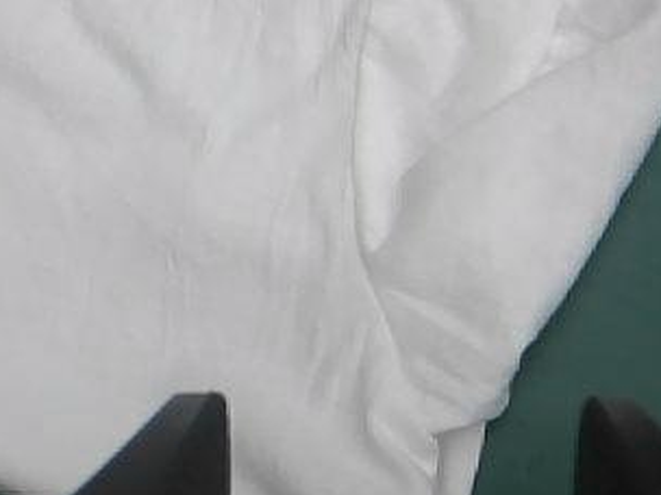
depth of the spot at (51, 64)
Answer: approximately 32.7 centimeters
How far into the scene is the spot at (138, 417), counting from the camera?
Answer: approximately 29.5 centimeters
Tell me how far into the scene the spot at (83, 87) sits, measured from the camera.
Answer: approximately 32.3 centimeters
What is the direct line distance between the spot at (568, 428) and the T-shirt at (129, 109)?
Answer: approximately 15.5 centimeters
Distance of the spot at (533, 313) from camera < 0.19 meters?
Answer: no
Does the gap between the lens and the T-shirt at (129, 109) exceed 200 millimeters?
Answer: yes
